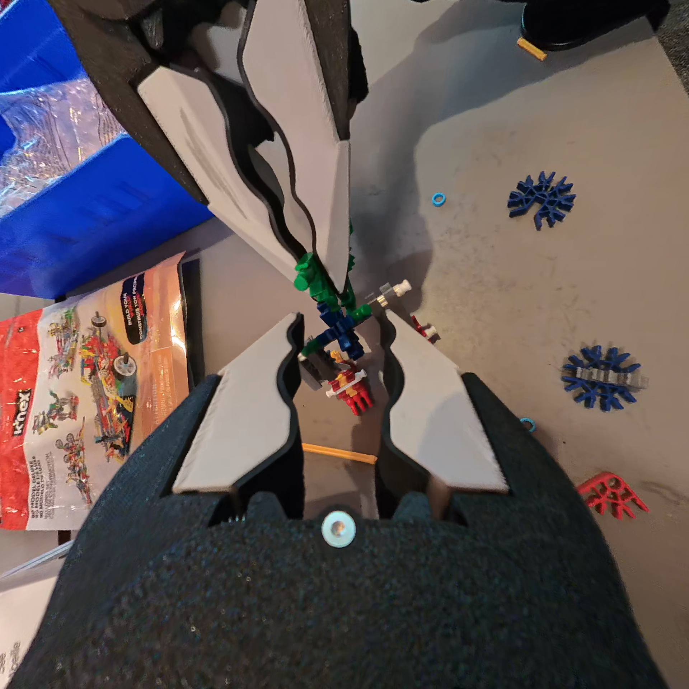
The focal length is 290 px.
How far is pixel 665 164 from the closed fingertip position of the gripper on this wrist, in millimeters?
221

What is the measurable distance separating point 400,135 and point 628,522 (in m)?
0.304

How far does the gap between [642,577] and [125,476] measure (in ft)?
0.830

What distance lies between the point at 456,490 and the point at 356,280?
0.630 ft

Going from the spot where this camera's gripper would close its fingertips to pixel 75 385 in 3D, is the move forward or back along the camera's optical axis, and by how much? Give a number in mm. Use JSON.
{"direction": "forward", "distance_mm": 158}

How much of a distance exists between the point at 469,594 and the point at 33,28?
0.506 metres

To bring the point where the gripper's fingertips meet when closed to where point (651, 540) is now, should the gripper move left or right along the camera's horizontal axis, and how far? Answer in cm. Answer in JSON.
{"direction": "right", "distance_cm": 16.9}

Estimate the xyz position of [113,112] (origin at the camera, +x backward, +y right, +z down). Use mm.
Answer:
(-106, -84, -85)

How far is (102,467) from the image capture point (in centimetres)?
29.0

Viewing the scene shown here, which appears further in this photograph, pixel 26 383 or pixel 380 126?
pixel 26 383

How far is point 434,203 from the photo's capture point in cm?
21.8

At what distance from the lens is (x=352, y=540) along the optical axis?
0.051m

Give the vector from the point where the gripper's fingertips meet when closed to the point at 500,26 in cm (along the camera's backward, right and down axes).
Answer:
(-6.9, 11.9, -22.7)

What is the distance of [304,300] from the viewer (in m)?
0.246

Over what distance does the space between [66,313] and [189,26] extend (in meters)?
0.349

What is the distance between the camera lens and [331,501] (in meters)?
0.219

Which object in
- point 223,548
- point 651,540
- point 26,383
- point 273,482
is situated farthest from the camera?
point 26,383

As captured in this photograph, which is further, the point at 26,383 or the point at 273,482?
the point at 26,383

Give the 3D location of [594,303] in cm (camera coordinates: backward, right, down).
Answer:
(-18.1, 15.7, -2.6)

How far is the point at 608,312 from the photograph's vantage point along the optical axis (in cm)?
17.8

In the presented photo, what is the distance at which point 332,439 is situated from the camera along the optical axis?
22.4cm

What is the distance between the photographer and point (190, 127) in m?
0.106

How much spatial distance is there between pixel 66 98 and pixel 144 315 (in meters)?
0.218

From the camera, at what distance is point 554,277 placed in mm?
190

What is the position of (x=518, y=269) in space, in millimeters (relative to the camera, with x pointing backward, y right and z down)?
(-197, 119, -51)

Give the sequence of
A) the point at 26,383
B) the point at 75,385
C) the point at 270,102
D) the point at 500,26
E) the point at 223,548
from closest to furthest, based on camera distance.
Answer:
1. the point at 223,548
2. the point at 270,102
3. the point at 500,26
4. the point at 75,385
5. the point at 26,383

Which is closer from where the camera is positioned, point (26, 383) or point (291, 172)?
point (291, 172)
